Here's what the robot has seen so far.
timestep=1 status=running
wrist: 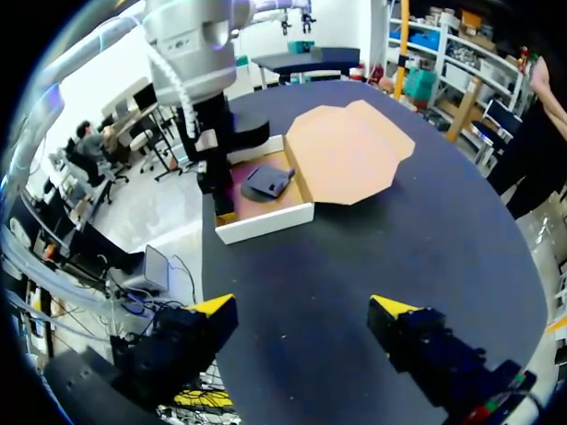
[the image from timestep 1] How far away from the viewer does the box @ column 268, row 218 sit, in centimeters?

26.9 centimeters

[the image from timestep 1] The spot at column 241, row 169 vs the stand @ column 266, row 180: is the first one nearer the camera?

nope

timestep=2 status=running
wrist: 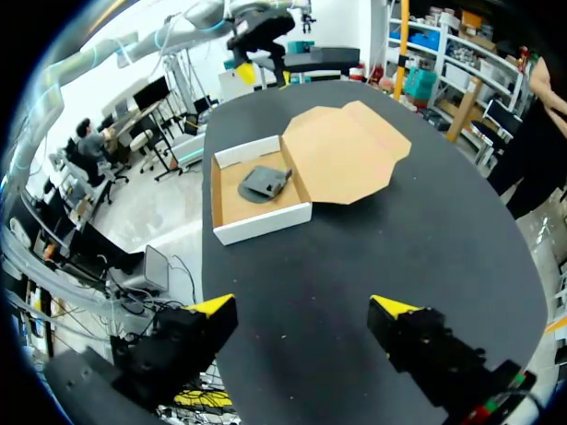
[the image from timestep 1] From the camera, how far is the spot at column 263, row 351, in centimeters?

19.4 centimeters

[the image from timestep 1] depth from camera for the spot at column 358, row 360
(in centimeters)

16.9 centimeters

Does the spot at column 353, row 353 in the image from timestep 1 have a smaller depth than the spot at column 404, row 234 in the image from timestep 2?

yep

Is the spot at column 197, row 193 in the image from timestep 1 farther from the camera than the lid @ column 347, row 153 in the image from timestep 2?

yep

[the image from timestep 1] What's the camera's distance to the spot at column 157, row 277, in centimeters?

87.5 centimeters

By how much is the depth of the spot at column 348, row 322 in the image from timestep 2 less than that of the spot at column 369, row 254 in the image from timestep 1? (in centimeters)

4.7 centimeters

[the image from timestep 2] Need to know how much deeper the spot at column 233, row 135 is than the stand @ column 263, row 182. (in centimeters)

16.4 centimeters

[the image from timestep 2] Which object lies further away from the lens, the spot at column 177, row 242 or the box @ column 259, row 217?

the spot at column 177, row 242

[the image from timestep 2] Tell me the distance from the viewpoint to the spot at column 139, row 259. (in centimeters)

83.1 centimeters

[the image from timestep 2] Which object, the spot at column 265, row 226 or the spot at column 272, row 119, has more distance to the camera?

the spot at column 272, row 119

